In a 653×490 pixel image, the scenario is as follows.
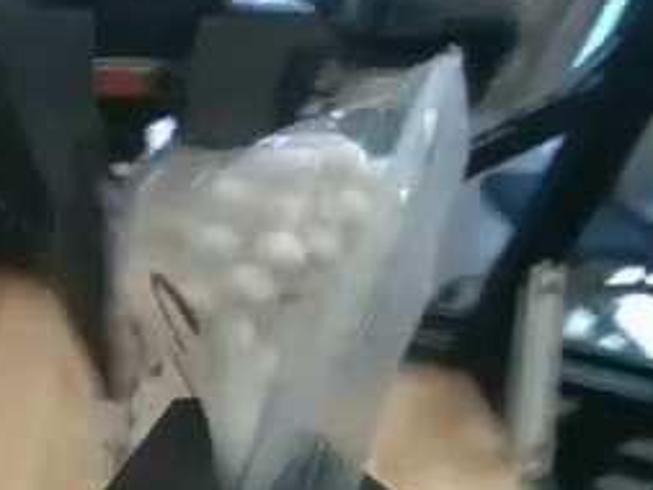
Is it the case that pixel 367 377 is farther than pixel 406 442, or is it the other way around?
pixel 406 442

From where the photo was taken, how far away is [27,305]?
0.549m

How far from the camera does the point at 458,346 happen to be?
2.262 feet

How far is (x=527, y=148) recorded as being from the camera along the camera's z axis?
606 mm

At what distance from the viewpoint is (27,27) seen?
172mm

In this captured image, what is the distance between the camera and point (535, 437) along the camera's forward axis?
0.613m

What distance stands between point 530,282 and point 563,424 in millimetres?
149

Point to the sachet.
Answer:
[318,272]

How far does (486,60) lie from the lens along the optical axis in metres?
0.213

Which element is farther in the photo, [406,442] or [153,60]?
[406,442]

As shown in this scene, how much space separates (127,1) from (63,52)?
1.11 inches

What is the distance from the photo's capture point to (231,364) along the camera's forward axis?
9.8 centimetres

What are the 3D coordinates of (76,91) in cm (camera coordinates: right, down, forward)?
(-5.3, -3.3, 17.4)

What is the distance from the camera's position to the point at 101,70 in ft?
0.641

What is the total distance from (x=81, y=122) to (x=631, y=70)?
0.492 metres

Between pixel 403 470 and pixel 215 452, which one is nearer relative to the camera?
pixel 215 452

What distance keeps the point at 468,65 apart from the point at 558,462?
600mm

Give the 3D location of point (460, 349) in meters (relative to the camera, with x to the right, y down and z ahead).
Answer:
(0.101, 0.083, 0.690)
